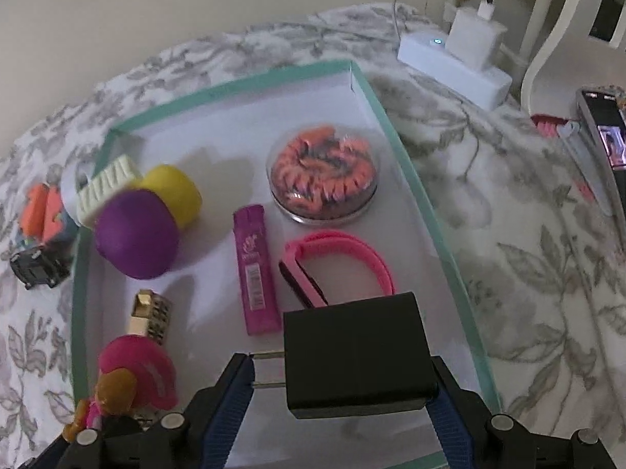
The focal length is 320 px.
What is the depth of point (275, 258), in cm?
18.7
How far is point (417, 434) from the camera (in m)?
0.151
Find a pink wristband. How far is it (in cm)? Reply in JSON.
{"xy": [323, 242], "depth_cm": 17.6}
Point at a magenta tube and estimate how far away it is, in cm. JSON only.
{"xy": [261, 312], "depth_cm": 16.6}
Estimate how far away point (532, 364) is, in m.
0.162
